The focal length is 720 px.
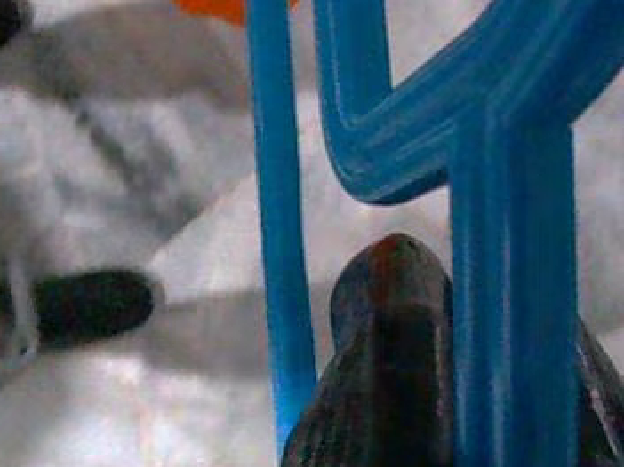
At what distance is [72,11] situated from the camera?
704 millimetres

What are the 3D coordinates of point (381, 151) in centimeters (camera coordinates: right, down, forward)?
(0.7, -0.8, 7.5)

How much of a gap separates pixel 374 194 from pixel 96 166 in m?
0.649

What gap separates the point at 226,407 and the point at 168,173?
227 mm

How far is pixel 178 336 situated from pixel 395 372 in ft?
2.088

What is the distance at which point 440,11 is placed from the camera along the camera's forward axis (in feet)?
2.437

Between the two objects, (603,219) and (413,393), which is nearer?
(413,393)

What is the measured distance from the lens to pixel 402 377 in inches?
2.69

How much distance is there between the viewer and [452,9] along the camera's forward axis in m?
0.745

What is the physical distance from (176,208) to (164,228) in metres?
0.022

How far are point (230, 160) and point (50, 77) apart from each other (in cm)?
17.8

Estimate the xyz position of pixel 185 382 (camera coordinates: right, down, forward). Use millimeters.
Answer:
(-115, 139, 684)

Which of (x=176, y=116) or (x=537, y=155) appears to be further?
(x=176, y=116)

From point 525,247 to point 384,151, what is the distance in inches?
0.92

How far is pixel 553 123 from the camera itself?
2.13 inches

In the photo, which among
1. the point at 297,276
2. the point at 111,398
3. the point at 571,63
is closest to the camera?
the point at 571,63

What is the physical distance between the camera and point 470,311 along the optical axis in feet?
0.188

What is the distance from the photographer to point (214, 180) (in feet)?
2.304

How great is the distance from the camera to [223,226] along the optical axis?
699 mm

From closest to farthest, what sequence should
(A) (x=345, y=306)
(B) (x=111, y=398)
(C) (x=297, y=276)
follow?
(A) (x=345, y=306), (C) (x=297, y=276), (B) (x=111, y=398)

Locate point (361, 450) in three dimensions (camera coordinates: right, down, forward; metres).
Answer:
(0.004, 0.019, 0.062)

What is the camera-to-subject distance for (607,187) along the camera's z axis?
0.749 meters
